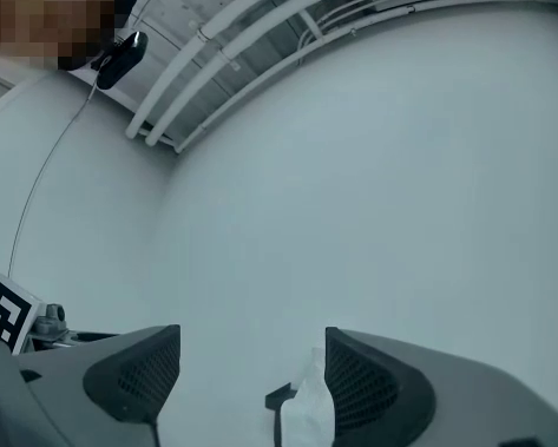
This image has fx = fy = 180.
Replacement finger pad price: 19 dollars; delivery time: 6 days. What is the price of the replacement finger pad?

The price of the replacement finger pad is 19 dollars.

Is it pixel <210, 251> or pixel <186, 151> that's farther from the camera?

Probably pixel <186, 151>.

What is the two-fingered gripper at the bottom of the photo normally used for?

It is normally used for grasping and holding objects.

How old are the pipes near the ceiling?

The age of the pipes cannot be determined from the photo.

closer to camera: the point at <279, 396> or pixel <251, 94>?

The nearer one is the point at <279, 396>.

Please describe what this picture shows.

The picture shows two grey gripper fingers with dark textured pads in front of a plain pale wall, with a white item near the right finger, part of a black-and-white marker at the left, and pipes running along the ceiling above.

